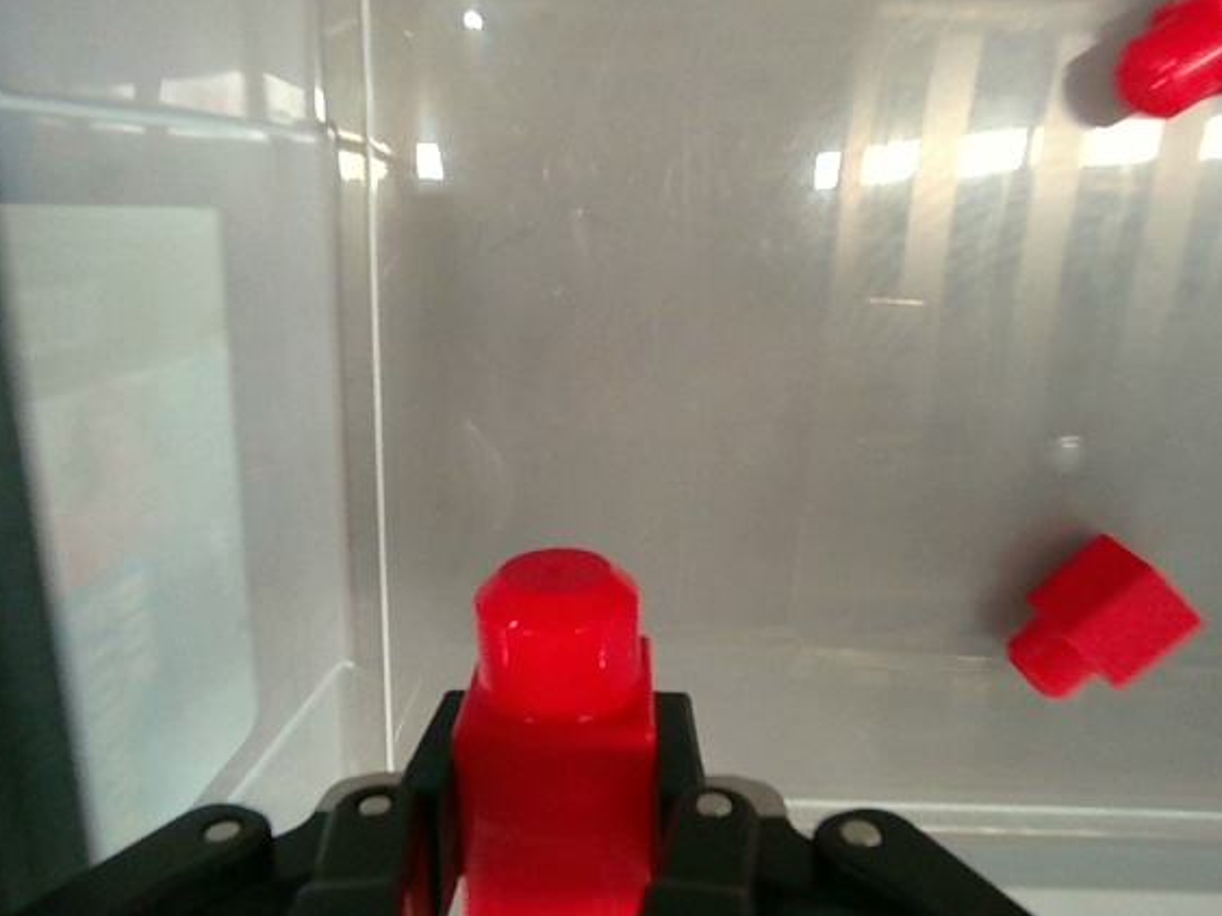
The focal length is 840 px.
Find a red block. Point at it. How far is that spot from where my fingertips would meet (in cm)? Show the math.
Where the fingertips would meet: pixel (563, 774), depth: about 16.4 cm
Red block: pixel (554, 741), depth: about 12.9 cm
Ahead = object depth - fingertip depth = 12.9 - 16.4 = -3.5 cm
Right of the fingertips: about 0.1 cm
Down from the fingertips: about -1.8 cm
Total distance = sqrt(ahead^2 + right^2 + down^2) = sqrt((-3.5)^2 + 0.1^2 + (-1.8)^2) = 3.9 cm
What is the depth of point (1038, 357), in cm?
29.0
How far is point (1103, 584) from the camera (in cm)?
29.0
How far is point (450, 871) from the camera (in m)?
0.131
